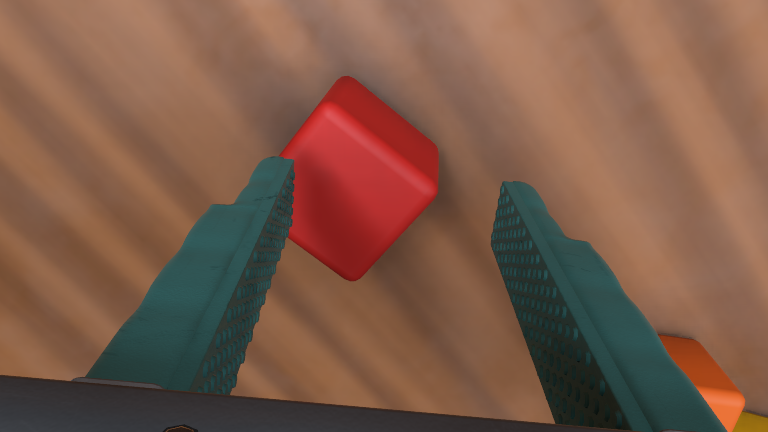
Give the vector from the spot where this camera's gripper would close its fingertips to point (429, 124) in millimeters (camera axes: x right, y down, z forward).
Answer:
(19, -41, 94)

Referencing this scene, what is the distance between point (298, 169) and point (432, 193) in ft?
0.178

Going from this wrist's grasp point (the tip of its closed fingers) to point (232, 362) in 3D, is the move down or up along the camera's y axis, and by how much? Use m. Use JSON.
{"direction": "down", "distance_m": 0.034}

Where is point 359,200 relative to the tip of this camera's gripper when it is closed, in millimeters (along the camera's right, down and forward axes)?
(-14, -2, 39)

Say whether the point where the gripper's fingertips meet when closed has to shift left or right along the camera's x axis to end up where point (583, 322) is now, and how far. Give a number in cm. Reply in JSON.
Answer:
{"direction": "right", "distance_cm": 3.7}

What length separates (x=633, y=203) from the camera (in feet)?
1.046

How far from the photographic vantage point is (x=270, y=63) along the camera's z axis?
29.1cm

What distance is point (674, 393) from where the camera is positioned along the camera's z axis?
0.105 m

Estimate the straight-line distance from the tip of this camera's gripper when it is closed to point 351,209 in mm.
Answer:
44

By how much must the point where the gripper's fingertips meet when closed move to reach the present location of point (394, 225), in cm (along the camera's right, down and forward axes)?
(0.1, 0.8, 4.2)

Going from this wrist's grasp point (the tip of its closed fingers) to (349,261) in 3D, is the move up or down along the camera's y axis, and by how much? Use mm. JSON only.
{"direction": "down", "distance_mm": 24}

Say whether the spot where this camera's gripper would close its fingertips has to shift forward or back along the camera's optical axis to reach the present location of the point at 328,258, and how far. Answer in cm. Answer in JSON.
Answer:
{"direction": "forward", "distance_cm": 5.1}

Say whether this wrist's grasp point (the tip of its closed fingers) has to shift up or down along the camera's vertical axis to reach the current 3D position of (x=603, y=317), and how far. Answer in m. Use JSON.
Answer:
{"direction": "down", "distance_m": 0.025}

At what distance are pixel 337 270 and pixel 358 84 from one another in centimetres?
8.5

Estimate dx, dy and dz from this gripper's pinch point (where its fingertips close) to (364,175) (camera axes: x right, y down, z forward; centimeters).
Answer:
(-1.1, -1.1, 3.5)

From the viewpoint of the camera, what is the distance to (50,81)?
0.294 meters

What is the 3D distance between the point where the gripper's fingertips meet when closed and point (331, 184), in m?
0.046

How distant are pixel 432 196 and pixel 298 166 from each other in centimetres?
5.5

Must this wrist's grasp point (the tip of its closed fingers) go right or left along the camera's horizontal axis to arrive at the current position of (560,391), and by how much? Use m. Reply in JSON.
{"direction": "right", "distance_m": 0.034}

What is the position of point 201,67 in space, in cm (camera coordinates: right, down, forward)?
(-8.7, -7.1, 29.2)
